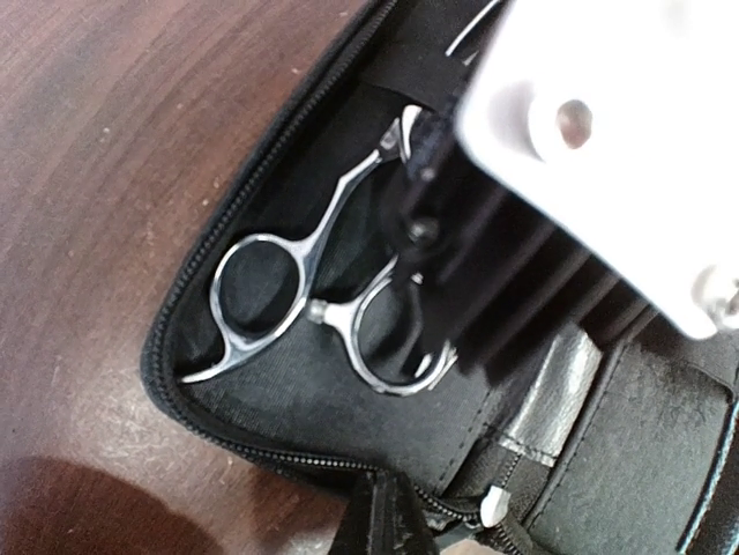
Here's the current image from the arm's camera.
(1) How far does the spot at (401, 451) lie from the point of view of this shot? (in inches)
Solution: 3.9
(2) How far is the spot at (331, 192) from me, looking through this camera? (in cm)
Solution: 9.4
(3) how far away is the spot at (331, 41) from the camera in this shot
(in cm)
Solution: 9.9
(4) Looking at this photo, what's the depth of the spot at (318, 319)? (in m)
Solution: 0.094
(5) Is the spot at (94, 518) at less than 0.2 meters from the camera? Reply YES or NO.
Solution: YES
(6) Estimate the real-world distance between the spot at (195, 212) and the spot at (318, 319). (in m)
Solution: 0.042
